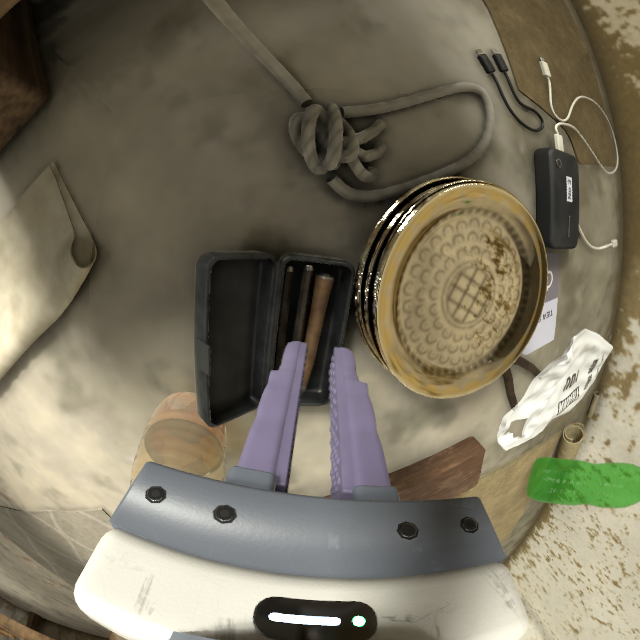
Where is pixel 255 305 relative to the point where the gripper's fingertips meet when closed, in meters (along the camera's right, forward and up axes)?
(-0.042, 0.024, 0.031)

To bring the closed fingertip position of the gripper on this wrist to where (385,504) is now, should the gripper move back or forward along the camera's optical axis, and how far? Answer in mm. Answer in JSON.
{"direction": "back", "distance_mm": 112}

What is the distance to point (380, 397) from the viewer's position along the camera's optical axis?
0.258m

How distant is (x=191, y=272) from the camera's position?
0.187 meters

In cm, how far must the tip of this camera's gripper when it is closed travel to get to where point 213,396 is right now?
7.9

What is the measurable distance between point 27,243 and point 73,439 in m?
0.193

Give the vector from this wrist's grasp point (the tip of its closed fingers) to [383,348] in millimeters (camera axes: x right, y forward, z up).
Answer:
(42, 22, 3)

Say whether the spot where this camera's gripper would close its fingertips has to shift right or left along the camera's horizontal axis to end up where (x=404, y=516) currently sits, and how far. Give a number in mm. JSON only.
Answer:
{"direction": "right", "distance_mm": 19}

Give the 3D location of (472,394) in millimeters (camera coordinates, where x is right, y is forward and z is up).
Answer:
(168, 288, -82)

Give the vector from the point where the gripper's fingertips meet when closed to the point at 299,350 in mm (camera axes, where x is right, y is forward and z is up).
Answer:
(-10, -16, 6)

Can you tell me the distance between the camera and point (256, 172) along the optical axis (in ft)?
0.572

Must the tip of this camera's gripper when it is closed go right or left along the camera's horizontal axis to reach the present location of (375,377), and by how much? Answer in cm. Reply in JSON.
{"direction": "right", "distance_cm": 4.9}

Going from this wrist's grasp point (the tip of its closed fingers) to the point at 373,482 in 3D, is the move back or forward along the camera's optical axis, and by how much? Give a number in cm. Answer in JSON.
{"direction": "back", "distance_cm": 9.4}

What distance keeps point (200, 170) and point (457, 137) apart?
19.9cm

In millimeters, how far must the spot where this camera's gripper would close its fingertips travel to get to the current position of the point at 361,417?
68

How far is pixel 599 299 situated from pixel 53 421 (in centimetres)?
71.4

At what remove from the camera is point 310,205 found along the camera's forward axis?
19.0cm

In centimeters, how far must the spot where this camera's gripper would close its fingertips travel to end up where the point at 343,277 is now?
6.7

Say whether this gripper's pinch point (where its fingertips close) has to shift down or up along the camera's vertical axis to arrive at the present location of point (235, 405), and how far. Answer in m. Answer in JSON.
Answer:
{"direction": "down", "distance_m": 0.040}

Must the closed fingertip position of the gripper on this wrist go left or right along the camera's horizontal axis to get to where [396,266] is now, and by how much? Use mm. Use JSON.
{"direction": "right", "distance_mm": 47}
